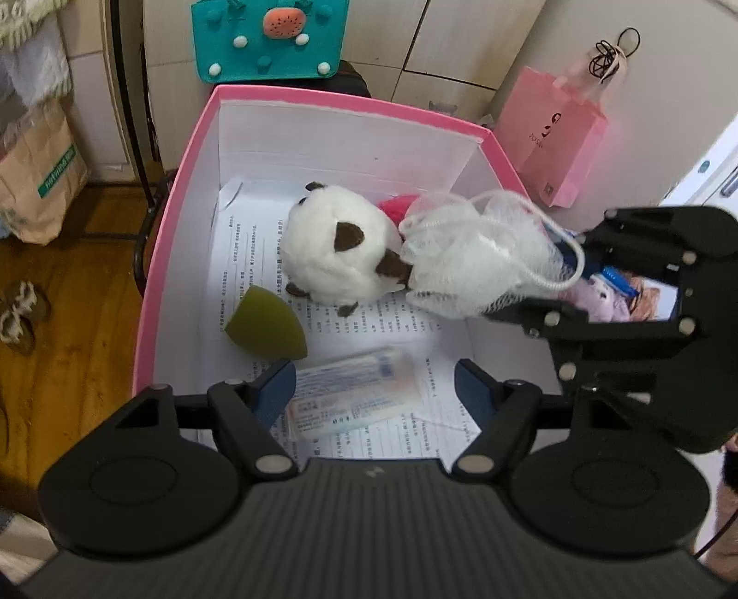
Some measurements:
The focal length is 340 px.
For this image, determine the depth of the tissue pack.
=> 8.6 in
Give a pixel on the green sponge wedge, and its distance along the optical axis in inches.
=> 265,325, 7.7 in
